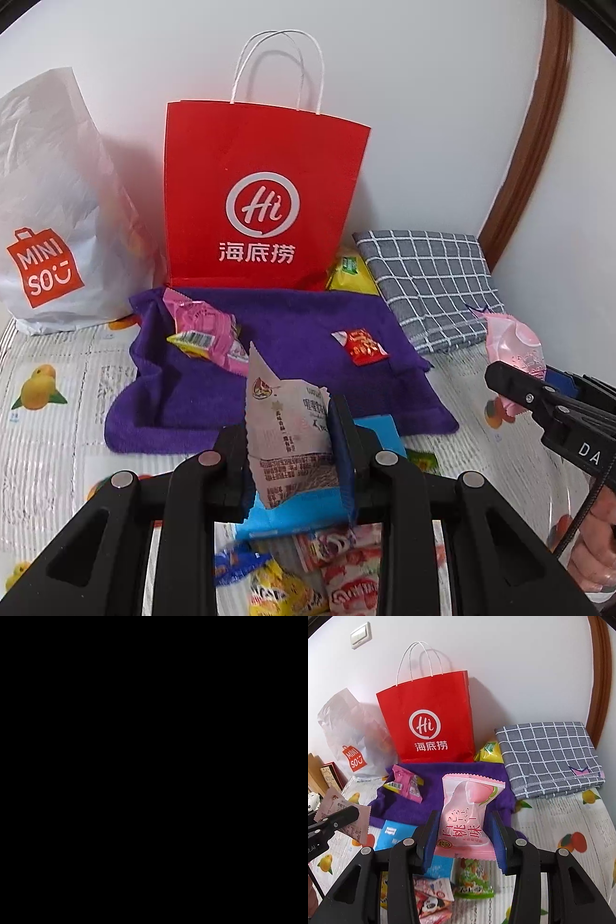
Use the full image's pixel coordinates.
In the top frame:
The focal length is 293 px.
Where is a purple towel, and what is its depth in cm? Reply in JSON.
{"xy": [301, 341], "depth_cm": 38.0}
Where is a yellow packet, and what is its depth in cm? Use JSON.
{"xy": [349, 275], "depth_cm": 44.6}
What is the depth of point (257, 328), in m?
0.381
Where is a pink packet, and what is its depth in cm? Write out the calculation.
Pixel: (207, 332)
Edges: (196, 357), (215, 308)
Size in pixels = sqrt((215 - 196)^2 + (357 - 308)^2) = 53 px
True size: about 5.4 cm
Depth = focal length * true size / size in pixels = 293 * 5.4 / 53 = 29.9 cm
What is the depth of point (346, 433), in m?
0.086
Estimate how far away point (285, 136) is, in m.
0.259
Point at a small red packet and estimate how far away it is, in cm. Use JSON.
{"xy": [363, 348], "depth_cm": 36.6}
